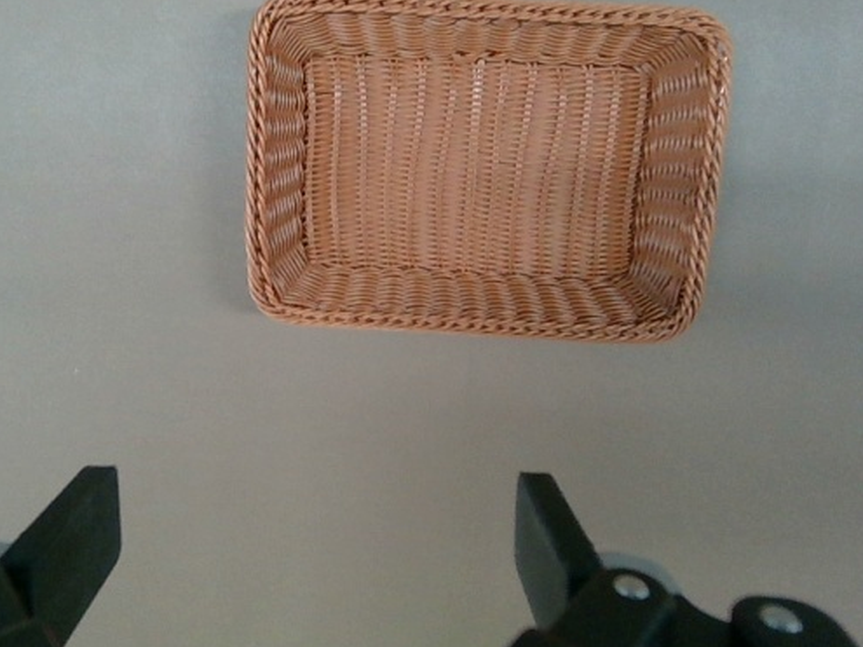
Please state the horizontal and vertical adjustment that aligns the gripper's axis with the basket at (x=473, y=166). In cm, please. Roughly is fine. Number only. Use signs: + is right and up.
(10, 10)
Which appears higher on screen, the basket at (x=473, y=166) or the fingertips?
the basket at (x=473, y=166)
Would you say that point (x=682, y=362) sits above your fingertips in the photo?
yes
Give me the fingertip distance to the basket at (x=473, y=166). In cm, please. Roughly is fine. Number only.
42
